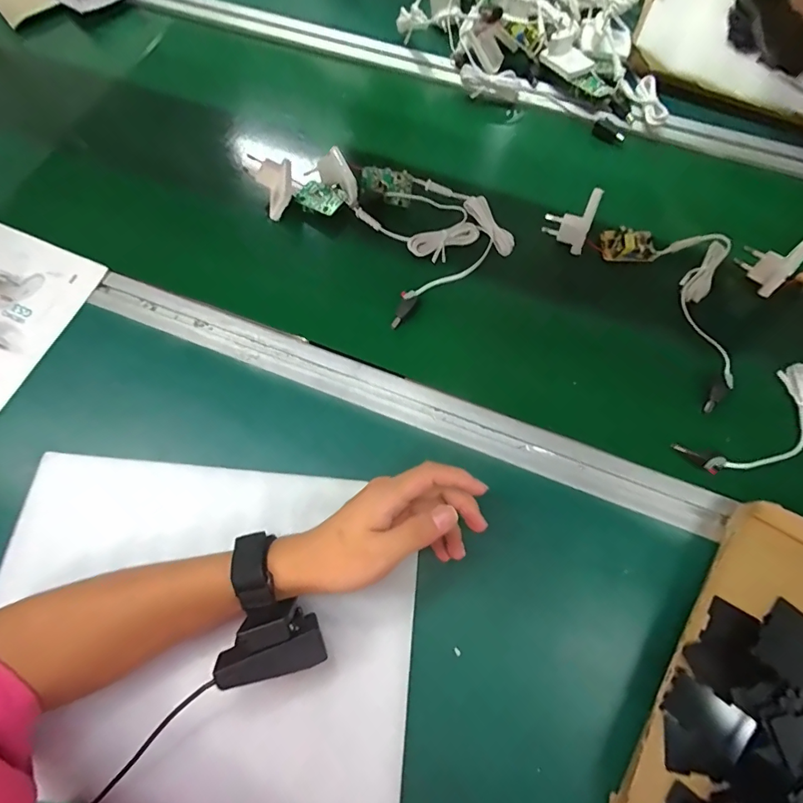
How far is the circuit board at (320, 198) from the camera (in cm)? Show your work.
Edges: (297, 190), (343, 204)
Physical size ≈ 5.2 cm
Apparent size = √((343 − 297)² + (204 − 190)²) = 48 px
Focal length ≈ 440 px
Distance = focal length × physical size ÷ apparent size = 440 × 5.2 ÷ 48 = 47.7 cm
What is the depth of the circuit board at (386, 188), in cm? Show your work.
Edges: (359, 180), (412, 189)
Physical size ≈ 5.8 cm
Apparent size = √((412 − 359)² + (189 − 180)²) = 54 px
Distance = focal length × physical size ÷ apparent size = 440 × 5.8 ÷ 54 = 47.3 cm
